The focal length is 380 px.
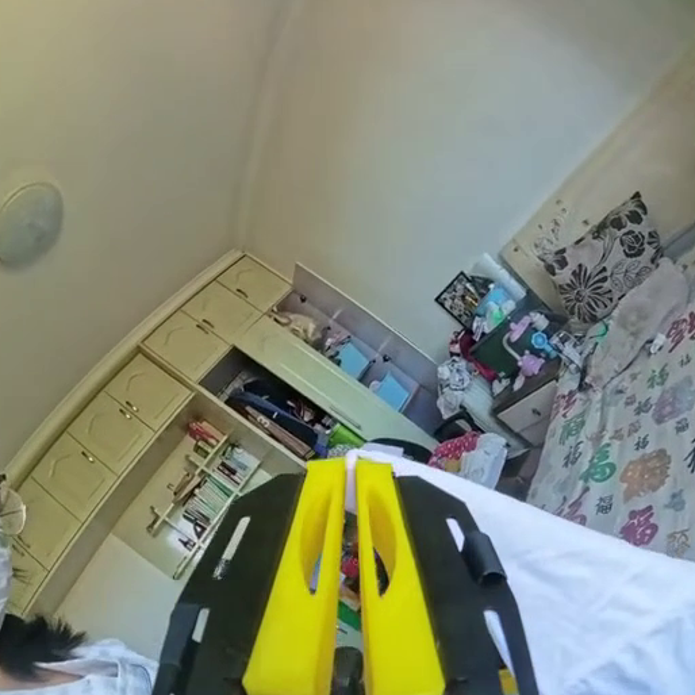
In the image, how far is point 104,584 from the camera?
6.862ft

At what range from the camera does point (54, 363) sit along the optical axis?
1.993 metres

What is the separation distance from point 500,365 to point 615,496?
4.425 ft

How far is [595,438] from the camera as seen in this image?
3.883 feet

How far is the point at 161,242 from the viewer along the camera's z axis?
2.424 m

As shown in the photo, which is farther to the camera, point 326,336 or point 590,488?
point 326,336

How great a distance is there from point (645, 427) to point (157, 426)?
106.60 inches

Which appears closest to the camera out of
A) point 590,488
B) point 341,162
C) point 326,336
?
point 590,488

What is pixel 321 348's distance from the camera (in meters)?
3.297

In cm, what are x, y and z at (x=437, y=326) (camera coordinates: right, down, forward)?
(65.2, -16.9, 280.8)

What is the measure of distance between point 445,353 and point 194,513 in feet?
7.454

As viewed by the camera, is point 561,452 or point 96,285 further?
point 96,285

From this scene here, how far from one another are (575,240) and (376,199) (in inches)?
48.68

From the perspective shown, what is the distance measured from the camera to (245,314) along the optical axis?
3047 millimetres

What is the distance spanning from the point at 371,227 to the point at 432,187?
0.526m

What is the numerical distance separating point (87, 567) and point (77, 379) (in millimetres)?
1408

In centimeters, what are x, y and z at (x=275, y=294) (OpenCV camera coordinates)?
(-59.7, -46.3, 324.4)

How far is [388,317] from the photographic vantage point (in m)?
2.988

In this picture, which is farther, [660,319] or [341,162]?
[341,162]

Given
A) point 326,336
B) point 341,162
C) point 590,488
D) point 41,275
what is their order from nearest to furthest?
1. point 590,488
2. point 41,275
3. point 341,162
4. point 326,336

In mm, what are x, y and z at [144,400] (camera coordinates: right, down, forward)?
(-1448, 305, 2497)

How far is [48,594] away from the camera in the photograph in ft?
5.444

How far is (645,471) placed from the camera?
854 mm
